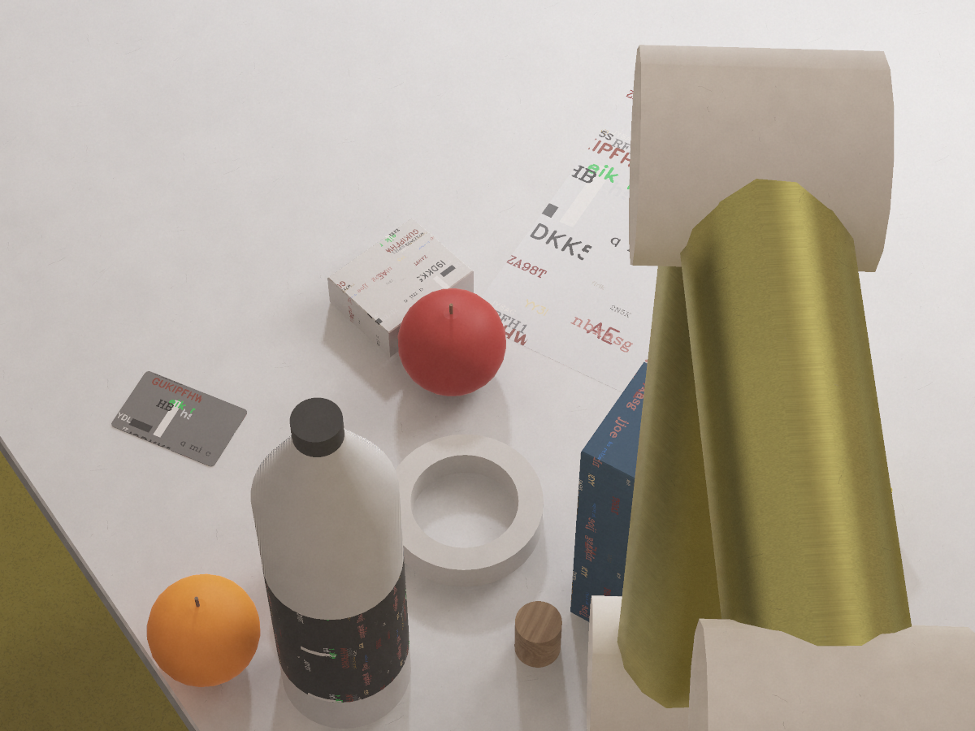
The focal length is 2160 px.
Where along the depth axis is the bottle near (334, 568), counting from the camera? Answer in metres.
1.26
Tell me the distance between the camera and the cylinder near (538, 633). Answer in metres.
1.44
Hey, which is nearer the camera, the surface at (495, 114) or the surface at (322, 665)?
surface at (322, 665)
